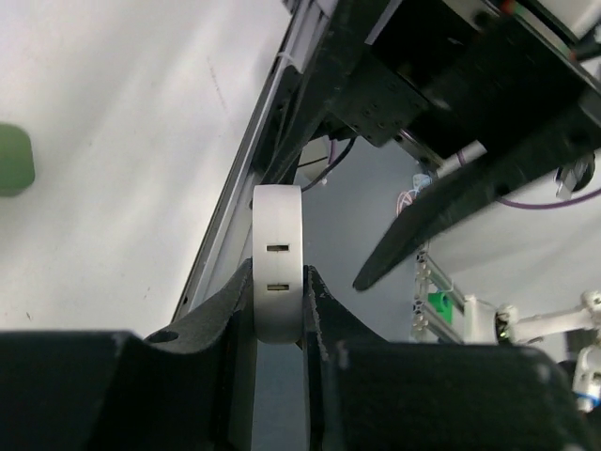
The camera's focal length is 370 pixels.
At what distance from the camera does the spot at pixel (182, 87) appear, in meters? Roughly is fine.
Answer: 0.40
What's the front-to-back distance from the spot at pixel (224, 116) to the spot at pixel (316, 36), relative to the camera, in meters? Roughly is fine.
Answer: 0.19
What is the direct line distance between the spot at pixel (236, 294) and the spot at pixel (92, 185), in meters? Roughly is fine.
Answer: 0.27
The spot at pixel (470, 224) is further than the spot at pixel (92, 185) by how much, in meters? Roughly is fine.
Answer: 1.09
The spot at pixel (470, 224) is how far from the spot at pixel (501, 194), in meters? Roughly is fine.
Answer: 1.37
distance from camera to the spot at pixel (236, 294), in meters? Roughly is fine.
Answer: 0.10
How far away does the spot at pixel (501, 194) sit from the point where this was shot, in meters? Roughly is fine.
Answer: 0.16
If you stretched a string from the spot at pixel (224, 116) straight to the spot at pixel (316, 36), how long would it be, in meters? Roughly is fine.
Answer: 0.30
